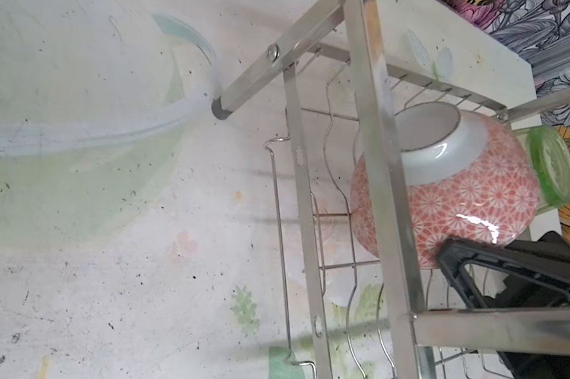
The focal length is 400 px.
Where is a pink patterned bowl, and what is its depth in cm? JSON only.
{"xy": [469, 172], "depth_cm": 22.7}
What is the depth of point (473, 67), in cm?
60.1
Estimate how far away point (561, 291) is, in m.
0.215
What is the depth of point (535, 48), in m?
0.746
